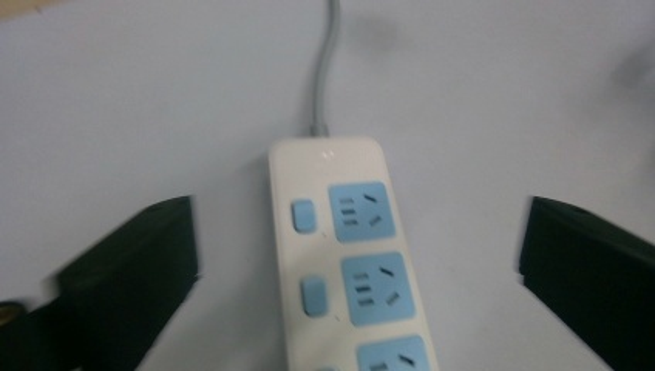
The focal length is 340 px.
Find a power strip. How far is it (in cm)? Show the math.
Pixel: (348, 255)
Endpoints: (279, 262), (406, 250)
Size in the image = √((406 - 279)² + (262 - 250)²) = 128 px
Physical size ≈ 6.9 cm
Distance = focal length · physical size / size in the image = 340 · 6.9 / 128 = 18.3 cm
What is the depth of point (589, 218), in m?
0.074
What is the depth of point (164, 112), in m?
0.227
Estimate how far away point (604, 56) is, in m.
0.334
